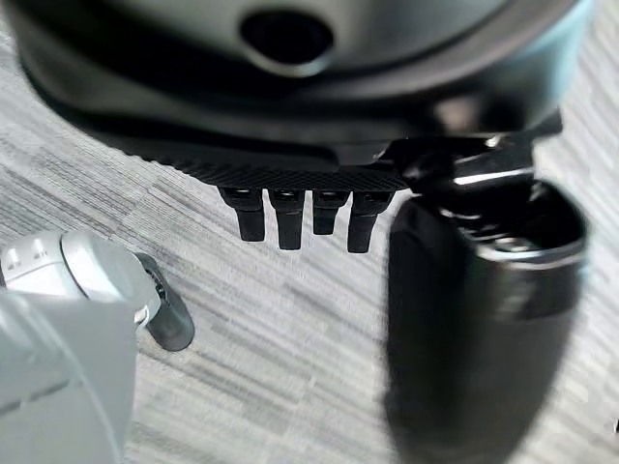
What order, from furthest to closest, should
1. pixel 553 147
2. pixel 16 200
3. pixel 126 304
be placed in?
pixel 553 147, pixel 16 200, pixel 126 304

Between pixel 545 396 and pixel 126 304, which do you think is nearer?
pixel 545 396

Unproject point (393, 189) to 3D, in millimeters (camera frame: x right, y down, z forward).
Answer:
(22, -17, 91)

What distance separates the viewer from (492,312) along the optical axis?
71mm

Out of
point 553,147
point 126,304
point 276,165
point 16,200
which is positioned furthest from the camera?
point 553,147

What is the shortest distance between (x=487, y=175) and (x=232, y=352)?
1.921 feet

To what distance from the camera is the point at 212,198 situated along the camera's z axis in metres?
0.54

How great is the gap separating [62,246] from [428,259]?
0.896 feet

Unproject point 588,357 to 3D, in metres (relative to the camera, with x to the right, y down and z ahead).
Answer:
(0.791, 0.341, 0.873)

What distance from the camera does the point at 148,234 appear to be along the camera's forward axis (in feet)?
1.66

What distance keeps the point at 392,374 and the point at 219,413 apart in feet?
1.95

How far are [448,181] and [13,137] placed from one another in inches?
25.68

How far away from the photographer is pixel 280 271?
0.59 m

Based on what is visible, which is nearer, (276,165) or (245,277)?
(276,165)

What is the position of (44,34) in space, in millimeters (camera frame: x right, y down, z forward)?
(-41, -31, 42)

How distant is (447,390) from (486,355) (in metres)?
0.02

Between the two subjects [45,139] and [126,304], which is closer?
[126,304]

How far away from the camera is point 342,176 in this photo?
7.9 cm

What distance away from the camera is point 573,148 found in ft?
2.84

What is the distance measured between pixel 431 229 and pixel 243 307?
1.778 ft

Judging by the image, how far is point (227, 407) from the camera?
0.57m

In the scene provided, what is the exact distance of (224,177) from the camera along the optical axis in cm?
8.2

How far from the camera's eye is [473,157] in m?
0.06
